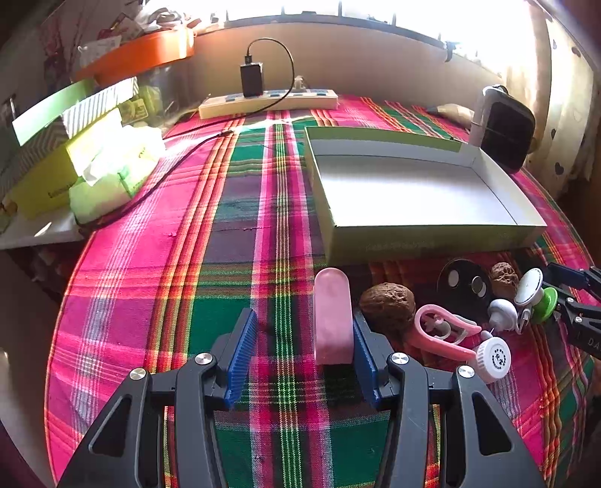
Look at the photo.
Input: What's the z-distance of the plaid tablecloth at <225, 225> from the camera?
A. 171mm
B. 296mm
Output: A
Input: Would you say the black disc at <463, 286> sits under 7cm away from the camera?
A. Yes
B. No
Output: B
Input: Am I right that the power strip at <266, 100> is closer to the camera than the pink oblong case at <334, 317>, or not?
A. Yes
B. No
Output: B
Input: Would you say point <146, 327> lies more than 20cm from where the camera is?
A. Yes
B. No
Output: B
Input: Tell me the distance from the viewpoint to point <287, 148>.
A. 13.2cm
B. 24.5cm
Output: B
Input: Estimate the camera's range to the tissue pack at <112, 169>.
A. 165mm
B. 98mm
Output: A
